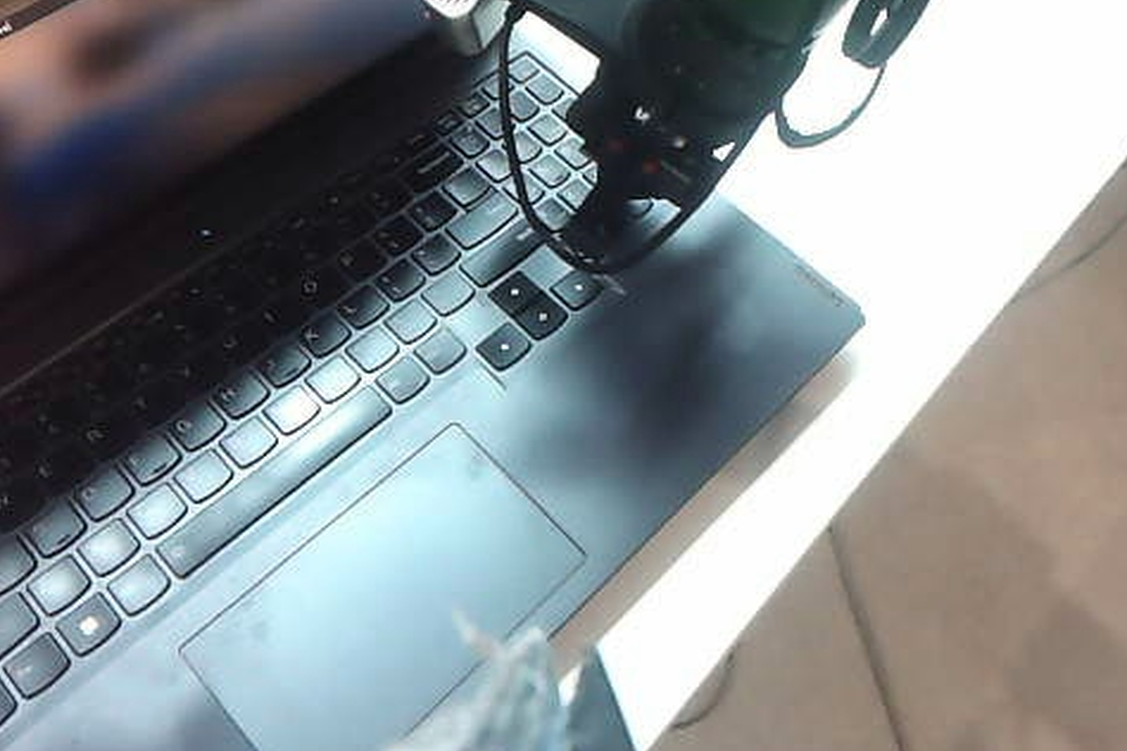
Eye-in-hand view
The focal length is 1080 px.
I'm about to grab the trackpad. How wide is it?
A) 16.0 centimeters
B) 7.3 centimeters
B)

